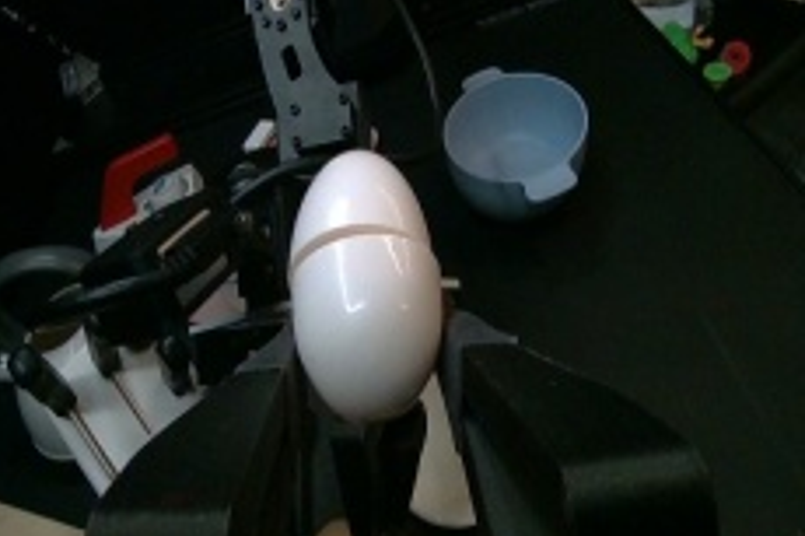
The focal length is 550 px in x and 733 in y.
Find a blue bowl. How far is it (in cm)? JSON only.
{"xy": [512, 134], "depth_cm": 53.9}
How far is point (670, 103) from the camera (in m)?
0.52
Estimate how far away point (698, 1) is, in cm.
95.7
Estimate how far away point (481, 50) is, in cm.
64.9
